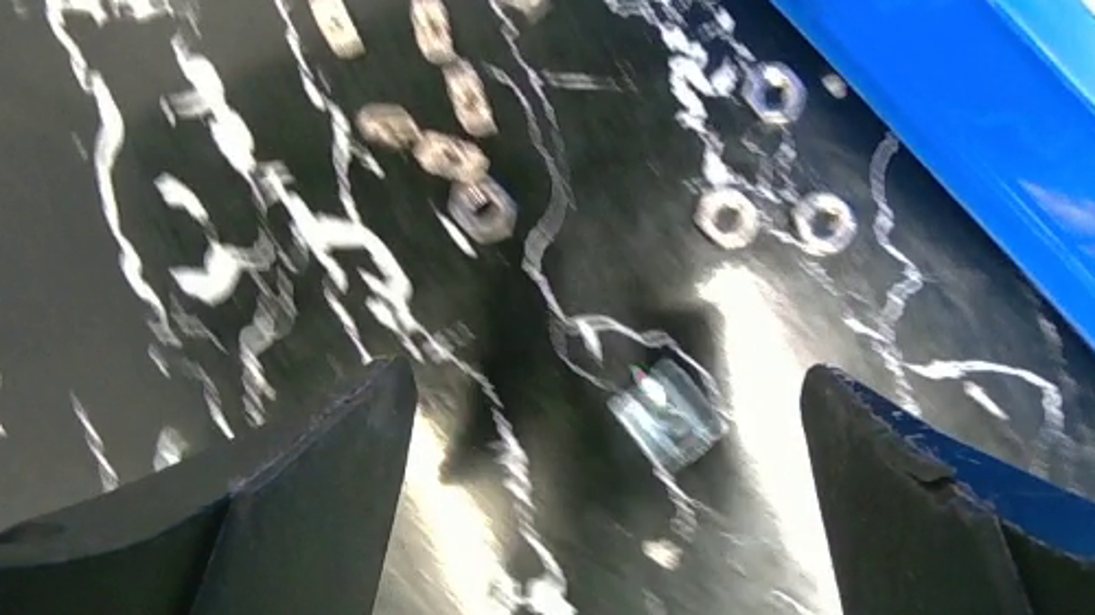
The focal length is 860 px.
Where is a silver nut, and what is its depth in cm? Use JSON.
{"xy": [480, 206], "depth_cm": 21.2}
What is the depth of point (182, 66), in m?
0.211
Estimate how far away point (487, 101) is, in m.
0.212
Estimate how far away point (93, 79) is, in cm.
21.1
